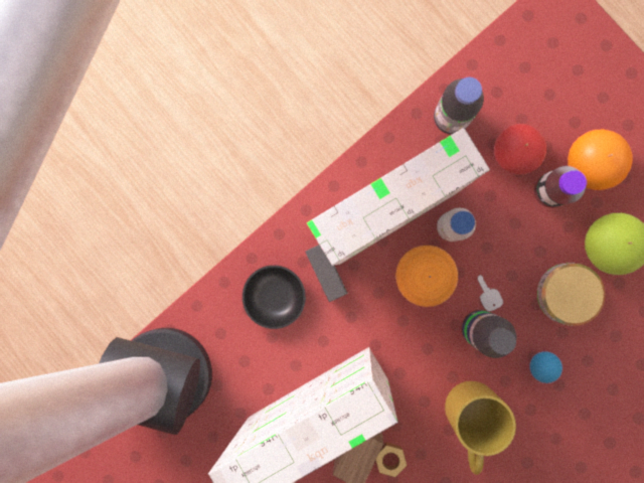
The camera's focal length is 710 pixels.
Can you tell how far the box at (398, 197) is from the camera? 74.5 centimetres
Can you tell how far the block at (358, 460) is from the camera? 94.9 centimetres
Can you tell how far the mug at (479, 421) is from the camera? 100.0 centimetres
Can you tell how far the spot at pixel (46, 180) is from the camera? 188.6 centimetres
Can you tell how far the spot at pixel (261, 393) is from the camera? 102.2 centimetres
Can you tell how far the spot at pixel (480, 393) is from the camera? 91.0 centimetres
